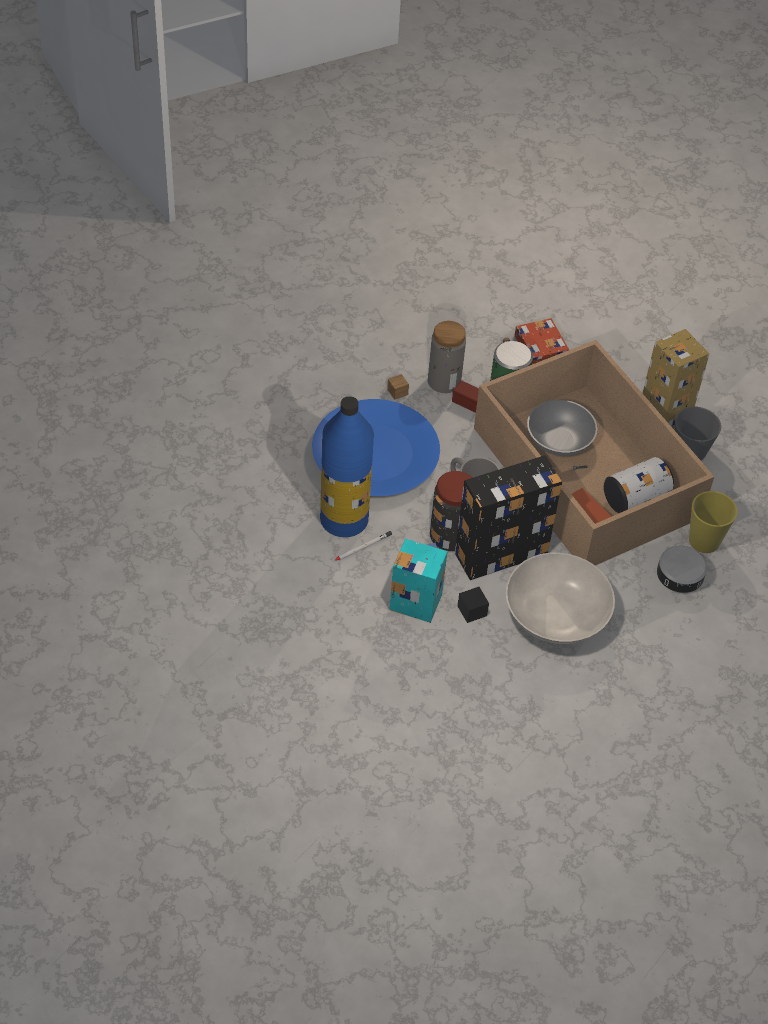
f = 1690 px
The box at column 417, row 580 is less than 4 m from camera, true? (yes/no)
Yes.

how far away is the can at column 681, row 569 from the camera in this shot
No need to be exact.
Approximately 3.0 m.

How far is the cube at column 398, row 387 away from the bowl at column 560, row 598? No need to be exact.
Approximately 0.5 m.

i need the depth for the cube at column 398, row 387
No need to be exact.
Approximately 3.2 m.

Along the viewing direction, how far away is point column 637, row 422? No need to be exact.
Approximately 3.2 m.

